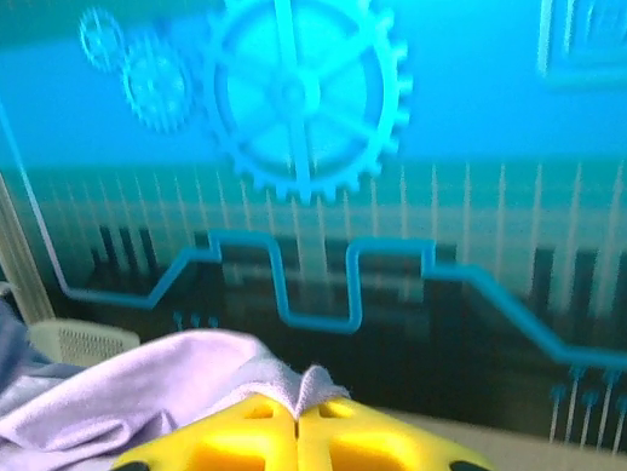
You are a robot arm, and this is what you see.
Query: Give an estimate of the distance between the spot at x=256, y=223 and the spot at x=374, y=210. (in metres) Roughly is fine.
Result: Around 0.18 metres.
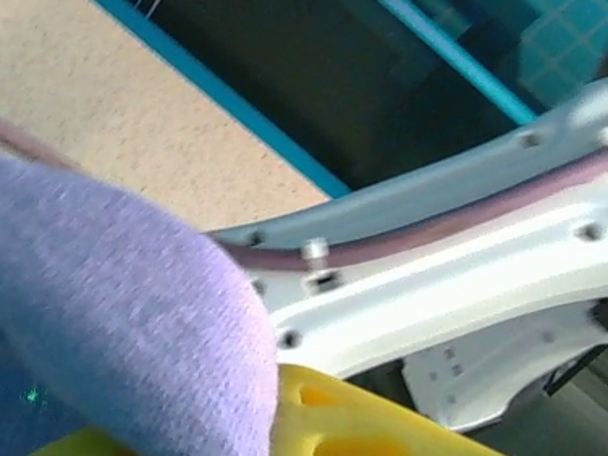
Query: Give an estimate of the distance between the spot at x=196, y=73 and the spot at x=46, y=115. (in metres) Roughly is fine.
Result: Around 0.23 metres.
